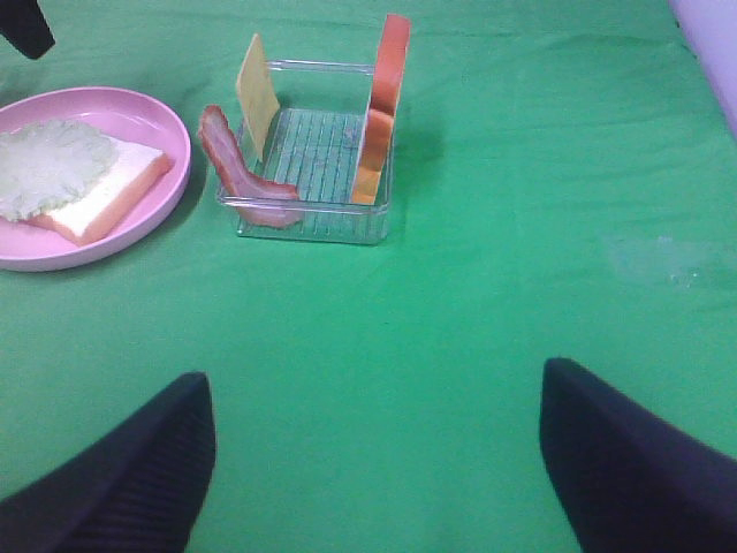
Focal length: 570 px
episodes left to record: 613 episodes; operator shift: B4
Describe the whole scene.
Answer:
A green tabletop holds a pink plate with a bread slice and a pale, ruffled topping on it. Beside the plate, a rack holds a yellowish slab, a strip that looks like bacon and an orange-brown slab. Two dark, blurry shapes, probably gripper fingers, show at the bottom of the view.
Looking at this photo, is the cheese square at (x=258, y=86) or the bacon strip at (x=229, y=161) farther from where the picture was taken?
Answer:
The cheese square
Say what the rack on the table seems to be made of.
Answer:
Metal wire
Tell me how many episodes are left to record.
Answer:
There are 613 episodes left to record.
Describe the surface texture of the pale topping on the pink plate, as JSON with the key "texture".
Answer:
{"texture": "ruffled and uneven"}
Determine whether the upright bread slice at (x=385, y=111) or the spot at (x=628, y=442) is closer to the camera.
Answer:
The spot at (x=628, y=442)
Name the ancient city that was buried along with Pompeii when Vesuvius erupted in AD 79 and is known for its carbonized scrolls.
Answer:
The city was Herculaneum.
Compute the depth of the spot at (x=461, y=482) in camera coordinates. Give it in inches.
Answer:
13.6 inches
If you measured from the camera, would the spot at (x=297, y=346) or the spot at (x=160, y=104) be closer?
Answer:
The spot at (x=297, y=346)
